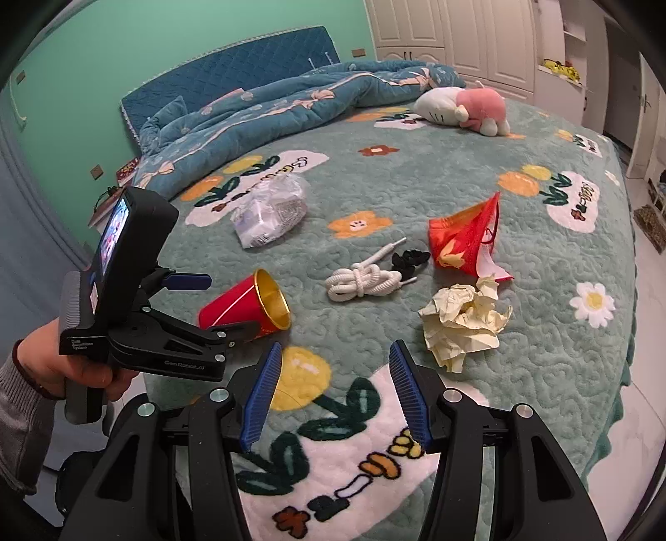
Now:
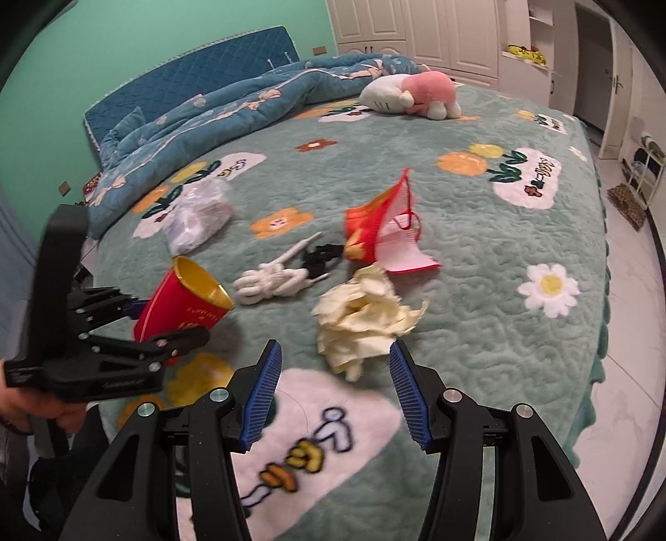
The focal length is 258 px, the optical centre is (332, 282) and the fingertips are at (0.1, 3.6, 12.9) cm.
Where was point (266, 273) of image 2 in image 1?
[361, 273]
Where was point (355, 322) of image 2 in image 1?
[468, 321]
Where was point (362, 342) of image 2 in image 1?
[473, 339]
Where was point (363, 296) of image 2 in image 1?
[472, 299]
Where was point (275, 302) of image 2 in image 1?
[367, 301]
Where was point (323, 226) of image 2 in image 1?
[406, 232]
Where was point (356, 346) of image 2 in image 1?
[468, 342]
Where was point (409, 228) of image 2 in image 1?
[489, 242]
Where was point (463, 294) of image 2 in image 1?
[530, 303]
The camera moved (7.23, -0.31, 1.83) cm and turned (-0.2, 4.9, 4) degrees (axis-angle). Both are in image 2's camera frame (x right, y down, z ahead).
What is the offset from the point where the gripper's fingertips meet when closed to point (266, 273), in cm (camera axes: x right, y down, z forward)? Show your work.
In image 1: (361, 273)
Lens distortion: small
With the camera's turn undone = (361, 273) rotated by (0.2, -4.9, -4) degrees = (338, 271)
Disparity in x = 338 - 266 = 72 px
Pixels from centre = 338 - 332 = 6 px
Depth = (focal length * move right - pixels from centre * move ahead) / disparity = (258 * 7.23 - 6 * 1.83) / 72 = (1865.34 - 10.98) / 72 = 1854.36 / 72 = 25.8 cm
Right of the camera = (x - centre x) * depth / focal length = (266 - 332) * 25.8 / 258 = -6.6 cm
Down from the camera = (y - centre y) * depth / focal length = (273 - 282) * 25.8 / 258 = -0.9 cm
From the fingertips = (right, down, depth) - fingertips = (-6.6, -0.9, 25.8) - (0.1, 3.6, 12.9) = (-6.7, -4.5, 12.9) cm
Between the fingers? no
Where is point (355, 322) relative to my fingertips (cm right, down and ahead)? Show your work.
In image 1: (468, 321)
Lens distortion: too large to triangulate
Estimated depth: about 15.9 cm
Right of the camera = (x - centre x) * depth / focal length = (355 - 332) * 15.9 / 258 = 1.4 cm
Down from the camera = (y - centre y) * depth / focal length = (322 - 282) * 15.9 / 258 = 2.5 cm
From the fingertips = (right, down, depth) - fingertips = (1.4, 2.5, 15.9) - (0.1, 3.6, 12.9) = (1.3, -1.1, 3.0) cm
Between the fingers? no
